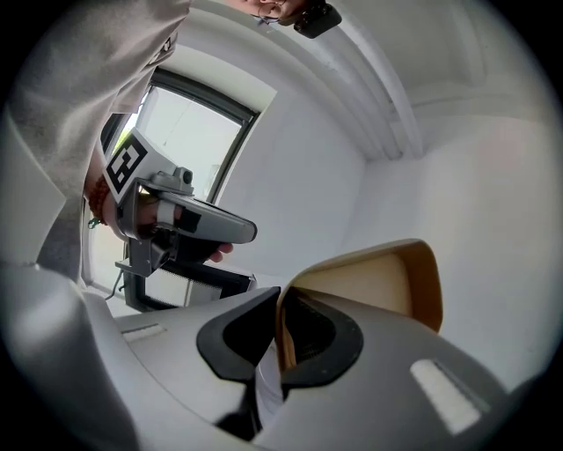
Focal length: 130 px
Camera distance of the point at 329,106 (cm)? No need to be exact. 72 centimeters
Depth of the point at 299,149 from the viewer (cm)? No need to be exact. 72 centimeters
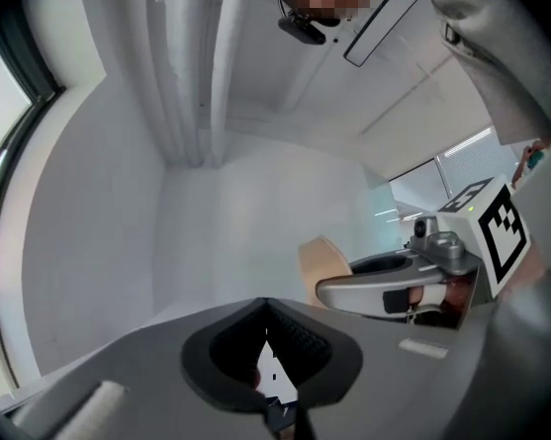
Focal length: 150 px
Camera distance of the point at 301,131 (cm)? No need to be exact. 177 centimeters
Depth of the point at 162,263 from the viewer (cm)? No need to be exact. 97 centimeters
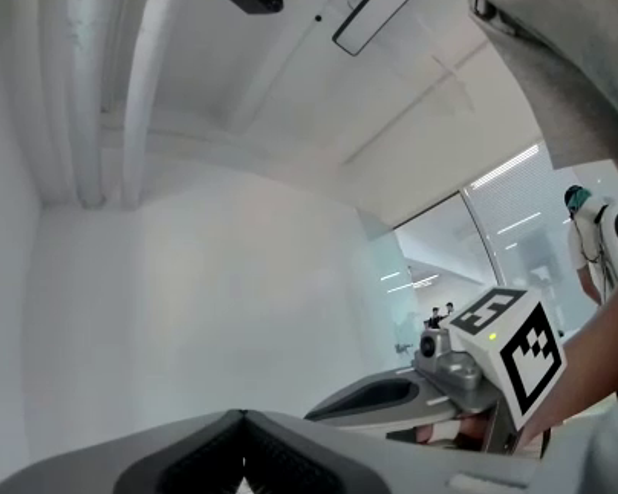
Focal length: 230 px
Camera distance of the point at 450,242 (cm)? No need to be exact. 325 centimeters
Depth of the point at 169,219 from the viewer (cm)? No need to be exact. 111 centimeters
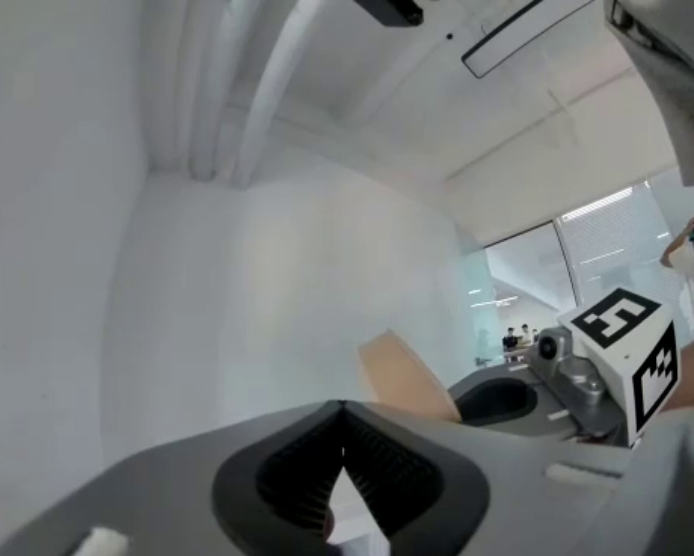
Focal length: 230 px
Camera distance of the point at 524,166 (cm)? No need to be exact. 162 centimeters
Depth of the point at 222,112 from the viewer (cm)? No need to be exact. 75 centimeters
